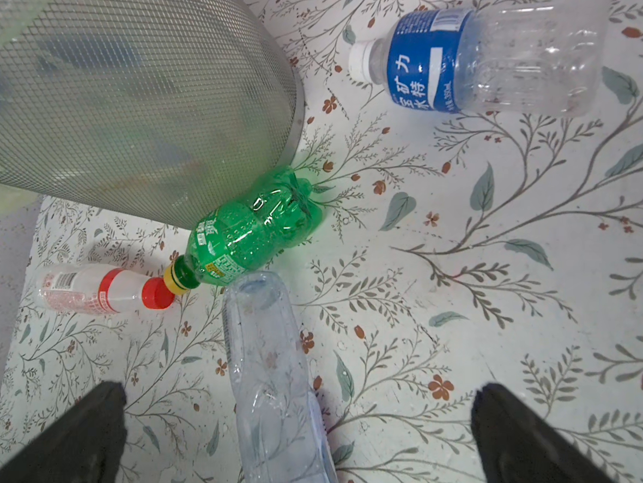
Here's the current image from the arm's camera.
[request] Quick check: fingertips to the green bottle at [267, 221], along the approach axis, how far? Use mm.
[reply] Approx. 192 millimetres.
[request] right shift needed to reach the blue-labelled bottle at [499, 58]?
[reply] Yes.
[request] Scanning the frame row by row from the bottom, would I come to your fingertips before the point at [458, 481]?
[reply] No.
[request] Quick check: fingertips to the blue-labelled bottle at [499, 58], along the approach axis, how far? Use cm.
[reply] Around 17.3 centimetres forward.
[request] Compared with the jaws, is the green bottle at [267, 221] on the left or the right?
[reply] For the green bottle at [267, 221], it's left.
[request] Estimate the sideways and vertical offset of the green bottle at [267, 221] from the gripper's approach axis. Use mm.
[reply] Move 29 millimetres left and 58 millimetres down.
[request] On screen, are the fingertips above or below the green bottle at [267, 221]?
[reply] The fingertips appear below the green bottle at [267, 221] in the 2D image.
